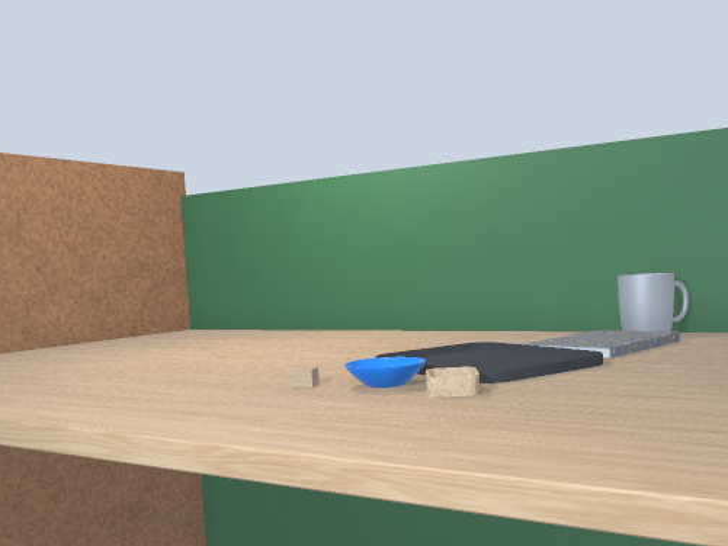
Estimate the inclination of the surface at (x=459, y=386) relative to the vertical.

0 deg

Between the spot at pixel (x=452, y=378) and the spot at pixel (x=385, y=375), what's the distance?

10.2 cm

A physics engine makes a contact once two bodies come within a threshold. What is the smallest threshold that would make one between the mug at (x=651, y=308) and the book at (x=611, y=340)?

1.3 cm

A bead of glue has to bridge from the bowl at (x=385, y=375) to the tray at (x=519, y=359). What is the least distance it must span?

2.8 cm

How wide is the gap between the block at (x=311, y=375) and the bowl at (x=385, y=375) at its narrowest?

4.4 cm

